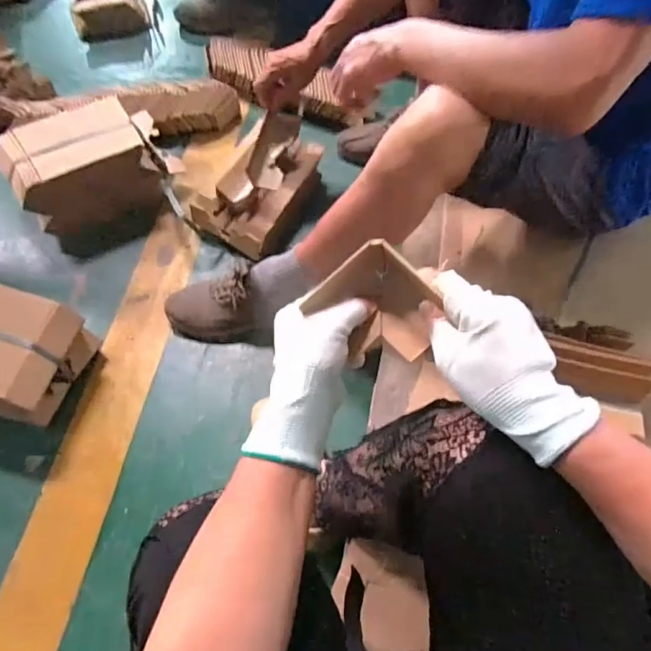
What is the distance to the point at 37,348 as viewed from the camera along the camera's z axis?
70.9cm

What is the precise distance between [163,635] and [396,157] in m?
0.512

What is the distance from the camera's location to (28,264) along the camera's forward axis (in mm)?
956

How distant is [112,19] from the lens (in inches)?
50.74

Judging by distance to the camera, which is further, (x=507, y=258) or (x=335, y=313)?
(x=507, y=258)

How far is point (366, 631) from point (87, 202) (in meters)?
0.849

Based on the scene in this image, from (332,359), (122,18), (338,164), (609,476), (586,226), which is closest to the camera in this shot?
(609,476)

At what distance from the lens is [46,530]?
689 millimetres

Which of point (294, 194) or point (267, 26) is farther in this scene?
point (267, 26)

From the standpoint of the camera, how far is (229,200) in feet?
3.125

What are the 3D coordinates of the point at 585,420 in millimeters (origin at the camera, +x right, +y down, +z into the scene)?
(163, 60, 315)

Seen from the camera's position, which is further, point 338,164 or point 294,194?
point 338,164

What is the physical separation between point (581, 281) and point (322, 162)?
57.8 centimetres

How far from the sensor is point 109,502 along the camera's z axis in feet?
2.396

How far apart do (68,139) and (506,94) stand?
2.584 feet

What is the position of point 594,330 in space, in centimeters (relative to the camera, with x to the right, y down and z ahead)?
(36.2, 0.7, 67.8)

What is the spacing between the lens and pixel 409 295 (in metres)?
0.400

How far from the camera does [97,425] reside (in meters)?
0.776

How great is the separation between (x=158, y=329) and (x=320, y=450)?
604 millimetres

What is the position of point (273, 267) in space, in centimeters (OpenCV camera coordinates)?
(-8.3, -9.2, 79.5)

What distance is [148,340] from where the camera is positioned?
86.9 cm

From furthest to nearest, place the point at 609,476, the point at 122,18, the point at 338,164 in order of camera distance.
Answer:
the point at 122,18, the point at 338,164, the point at 609,476

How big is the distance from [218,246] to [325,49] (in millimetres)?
401
